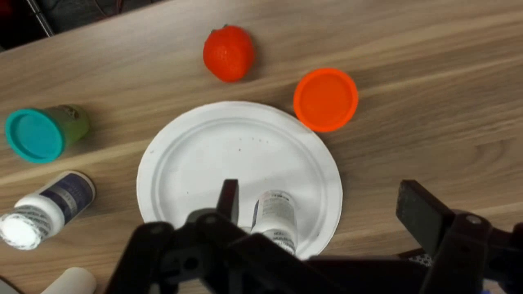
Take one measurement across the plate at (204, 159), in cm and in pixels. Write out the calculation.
Physical size: about 20.8 cm
Edges: (146, 149), (342, 196)
Size in the image = sqrt((342 - 146)^2 + (196 - 149)^2) = 202 px
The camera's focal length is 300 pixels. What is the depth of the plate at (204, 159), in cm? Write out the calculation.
Distance = focal length * physical size / size in the image = 300 * 20.8 / 202 = 30.9 cm
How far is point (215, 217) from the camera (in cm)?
11.6
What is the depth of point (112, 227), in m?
0.368
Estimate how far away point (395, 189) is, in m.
0.327
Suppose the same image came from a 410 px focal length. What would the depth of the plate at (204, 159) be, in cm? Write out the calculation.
Distance = focal length * physical size / size in the image = 410 * 20.8 / 202 = 42.2 cm
